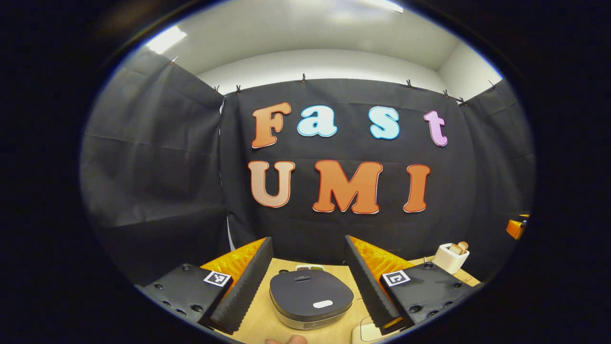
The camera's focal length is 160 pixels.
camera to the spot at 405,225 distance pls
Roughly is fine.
0.69 meters
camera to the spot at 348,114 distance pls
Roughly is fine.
0.80 meters
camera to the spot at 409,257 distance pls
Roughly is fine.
0.65 meters
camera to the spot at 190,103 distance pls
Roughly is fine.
0.64 meters
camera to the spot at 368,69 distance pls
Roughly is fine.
0.81 meters
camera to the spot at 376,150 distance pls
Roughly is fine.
0.75 meters
